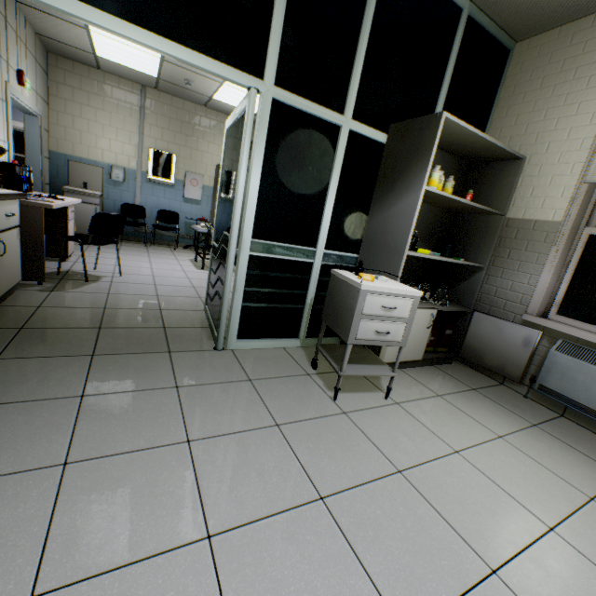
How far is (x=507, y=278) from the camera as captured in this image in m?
2.99

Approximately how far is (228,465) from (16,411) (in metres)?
1.11

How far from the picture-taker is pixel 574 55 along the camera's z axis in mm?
2615

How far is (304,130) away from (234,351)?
6.20ft

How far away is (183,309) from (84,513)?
237cm

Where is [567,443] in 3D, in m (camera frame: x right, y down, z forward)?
(1.96, 1.06, 2.16)

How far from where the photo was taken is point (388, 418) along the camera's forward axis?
2.04 m

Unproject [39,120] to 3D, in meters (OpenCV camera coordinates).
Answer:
(-4.56, -3.13, 5.26)

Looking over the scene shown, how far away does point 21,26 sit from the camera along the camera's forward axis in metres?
4.27

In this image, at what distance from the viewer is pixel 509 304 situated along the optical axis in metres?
2.97

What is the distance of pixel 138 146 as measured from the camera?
6520 mm

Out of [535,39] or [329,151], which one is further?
[535,39]

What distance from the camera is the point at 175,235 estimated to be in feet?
24.3

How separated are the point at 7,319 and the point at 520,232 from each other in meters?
4.58

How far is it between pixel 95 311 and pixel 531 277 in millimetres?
4142

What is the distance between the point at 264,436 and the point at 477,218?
297cm

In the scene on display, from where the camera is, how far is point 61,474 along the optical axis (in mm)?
1224

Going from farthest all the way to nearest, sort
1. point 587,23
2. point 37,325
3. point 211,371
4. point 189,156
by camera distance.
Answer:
point 189,156 > point 587,23 > point 37,325 > point 211,371

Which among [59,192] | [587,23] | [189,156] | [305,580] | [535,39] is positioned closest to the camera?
[305,580]

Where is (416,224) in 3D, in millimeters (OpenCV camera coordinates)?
(1231, -758, 3090)

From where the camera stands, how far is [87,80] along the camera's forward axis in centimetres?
587

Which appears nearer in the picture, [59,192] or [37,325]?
[37,325]

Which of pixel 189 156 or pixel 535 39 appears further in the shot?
pixel 189 156
